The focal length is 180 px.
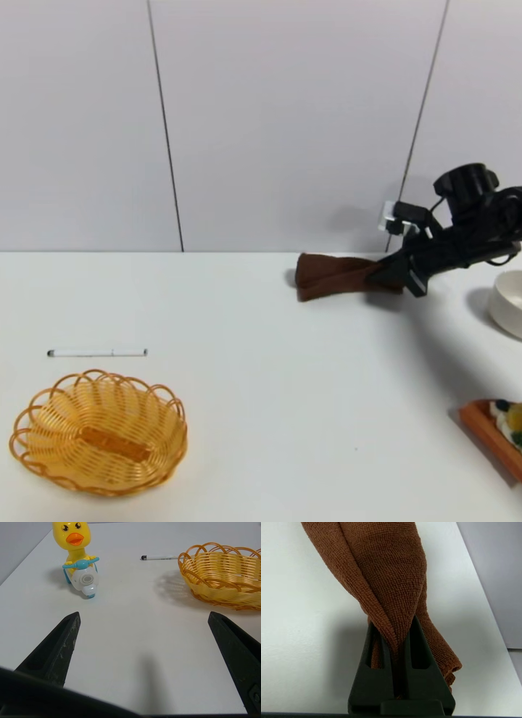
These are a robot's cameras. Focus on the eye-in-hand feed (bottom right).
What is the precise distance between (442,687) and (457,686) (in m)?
0.14

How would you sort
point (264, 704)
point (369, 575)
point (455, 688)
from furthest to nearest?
1. point (455, 688)
2. point (264, 704)
3. point (369, 575)

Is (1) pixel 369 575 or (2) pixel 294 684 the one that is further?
(2) pixel 294 684

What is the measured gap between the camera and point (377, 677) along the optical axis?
79mm

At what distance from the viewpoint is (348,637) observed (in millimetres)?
165

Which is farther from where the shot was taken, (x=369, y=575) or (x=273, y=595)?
(x=273, y=595)

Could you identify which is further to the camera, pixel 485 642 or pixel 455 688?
pixel 485 642

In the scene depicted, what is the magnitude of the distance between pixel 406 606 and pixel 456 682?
0.14 metres

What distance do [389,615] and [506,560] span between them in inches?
6.59

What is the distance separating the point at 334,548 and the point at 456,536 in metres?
0.19

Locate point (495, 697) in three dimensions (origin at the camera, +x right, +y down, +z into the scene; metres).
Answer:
(0.118, 0.089, 0.211)

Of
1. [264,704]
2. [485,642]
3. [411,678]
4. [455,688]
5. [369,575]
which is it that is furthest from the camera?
[485,642]

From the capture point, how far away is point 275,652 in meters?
0.14

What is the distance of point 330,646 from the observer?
15.7 centimetres

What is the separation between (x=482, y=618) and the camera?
0.23 m

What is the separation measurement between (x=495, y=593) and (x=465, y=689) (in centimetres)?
11.7

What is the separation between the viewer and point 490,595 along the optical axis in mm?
227

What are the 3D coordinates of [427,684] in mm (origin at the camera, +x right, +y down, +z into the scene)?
(15, 28, 78)

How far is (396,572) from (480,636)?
0.16 m

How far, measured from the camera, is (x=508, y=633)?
0.718 feet

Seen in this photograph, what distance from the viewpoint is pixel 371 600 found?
4.02 inches

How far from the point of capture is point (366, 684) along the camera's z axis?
2.97 inches

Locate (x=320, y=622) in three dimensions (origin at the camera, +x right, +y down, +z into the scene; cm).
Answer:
(-6.6, 0.2, 15.8)
